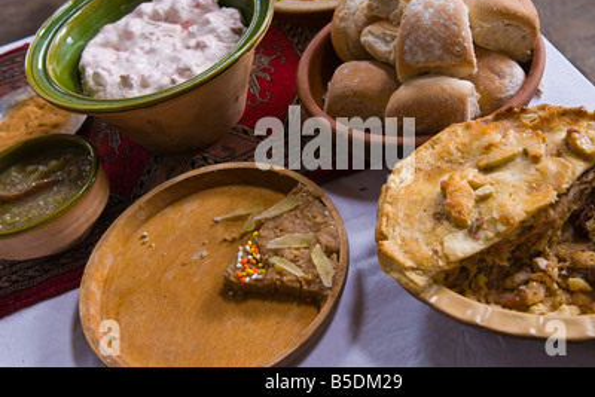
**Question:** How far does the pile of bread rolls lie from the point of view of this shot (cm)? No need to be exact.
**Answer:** 72 cm

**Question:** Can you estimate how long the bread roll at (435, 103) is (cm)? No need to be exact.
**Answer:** 8 cm

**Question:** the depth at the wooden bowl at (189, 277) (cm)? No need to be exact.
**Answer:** 73 cm

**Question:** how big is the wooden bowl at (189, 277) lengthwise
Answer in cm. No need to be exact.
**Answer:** 25 cm

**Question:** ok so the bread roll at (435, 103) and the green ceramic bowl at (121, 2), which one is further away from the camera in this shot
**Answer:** the green ceramic bowl

